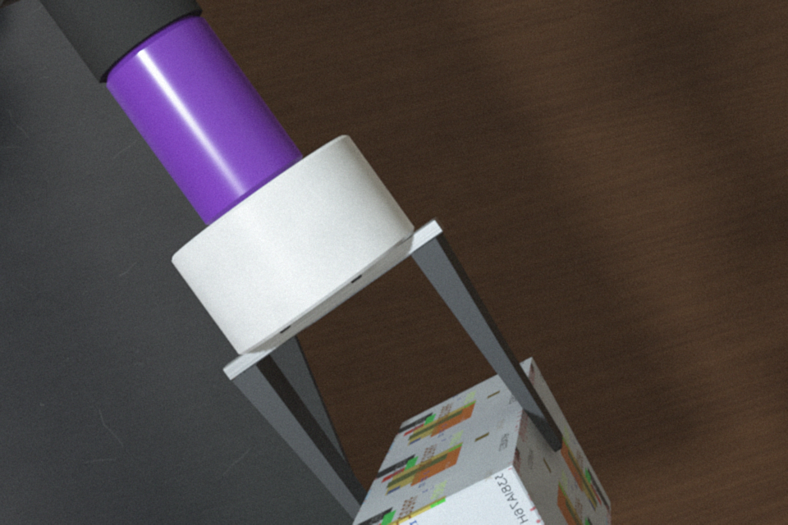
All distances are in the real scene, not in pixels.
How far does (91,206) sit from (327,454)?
0.308 metres

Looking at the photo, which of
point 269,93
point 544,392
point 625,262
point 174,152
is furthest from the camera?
point 269,93

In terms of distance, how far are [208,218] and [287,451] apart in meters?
0.207

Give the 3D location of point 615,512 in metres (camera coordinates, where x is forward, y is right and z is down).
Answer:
(1.533, 0.225, 0.254)

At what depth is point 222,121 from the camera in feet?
1.859

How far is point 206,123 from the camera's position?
1.856 ft

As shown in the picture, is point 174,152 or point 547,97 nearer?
point 174,152

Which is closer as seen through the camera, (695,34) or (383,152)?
(383,152)

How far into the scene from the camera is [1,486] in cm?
73.3

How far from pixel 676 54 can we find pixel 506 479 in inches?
60.60

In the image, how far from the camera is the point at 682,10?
2020mm

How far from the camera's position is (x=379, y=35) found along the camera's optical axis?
196.5 centimetres

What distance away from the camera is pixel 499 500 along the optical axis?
0.503 meters

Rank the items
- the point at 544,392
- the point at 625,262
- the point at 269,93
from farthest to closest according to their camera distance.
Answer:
the point at 269,93 > the point at 625,262 > the point at 544,392

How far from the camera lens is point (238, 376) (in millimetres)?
589

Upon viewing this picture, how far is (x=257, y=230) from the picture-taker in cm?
54.9

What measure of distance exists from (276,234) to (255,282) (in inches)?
0.78

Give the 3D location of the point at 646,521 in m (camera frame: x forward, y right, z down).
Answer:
(1.528, 0.255, 0.262)

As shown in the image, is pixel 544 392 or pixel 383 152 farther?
pixel 383 152

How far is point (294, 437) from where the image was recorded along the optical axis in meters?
0.591

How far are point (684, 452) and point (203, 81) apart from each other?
1.114m

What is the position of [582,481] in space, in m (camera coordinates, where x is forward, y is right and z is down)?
(0.632, 0.079, 0.092)

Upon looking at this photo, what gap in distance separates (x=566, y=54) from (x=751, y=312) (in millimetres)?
450
